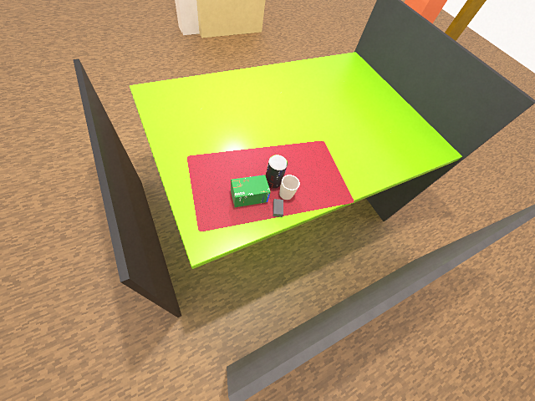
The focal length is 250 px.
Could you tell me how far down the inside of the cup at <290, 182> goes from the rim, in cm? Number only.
7.3

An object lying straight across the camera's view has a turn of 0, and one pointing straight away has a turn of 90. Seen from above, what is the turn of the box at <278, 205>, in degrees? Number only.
88

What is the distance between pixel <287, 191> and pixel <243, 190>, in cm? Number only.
15.4

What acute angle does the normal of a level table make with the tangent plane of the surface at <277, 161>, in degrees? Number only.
90

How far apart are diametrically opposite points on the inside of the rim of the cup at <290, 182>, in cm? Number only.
5.9

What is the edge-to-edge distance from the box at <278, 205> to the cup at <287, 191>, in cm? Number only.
1.3

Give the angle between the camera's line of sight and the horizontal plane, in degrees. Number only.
59

